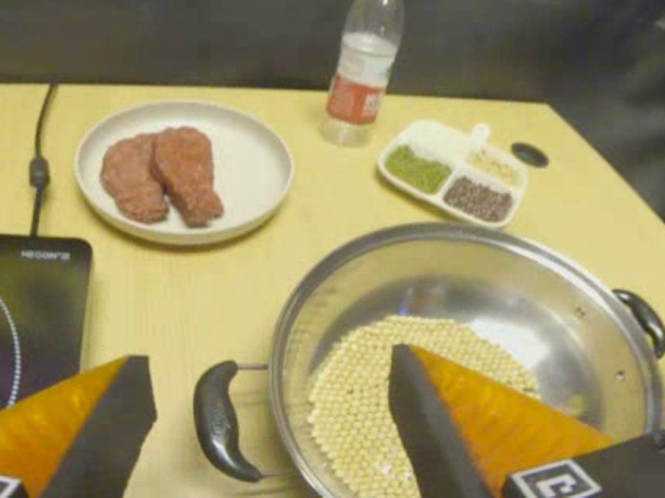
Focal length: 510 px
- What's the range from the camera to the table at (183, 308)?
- Somewhere near 37.1 centimeters.
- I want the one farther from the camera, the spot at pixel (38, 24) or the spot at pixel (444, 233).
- Probably the spot at pixel (38, 24).
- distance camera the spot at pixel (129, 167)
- Around 43.8 centimeters.
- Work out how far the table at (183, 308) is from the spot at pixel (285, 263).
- I get 10.0 centimeters.
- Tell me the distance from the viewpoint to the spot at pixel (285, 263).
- The depth is 42.7 centimeters.
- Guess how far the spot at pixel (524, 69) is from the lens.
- I'd estimate 69.4 centimeters.
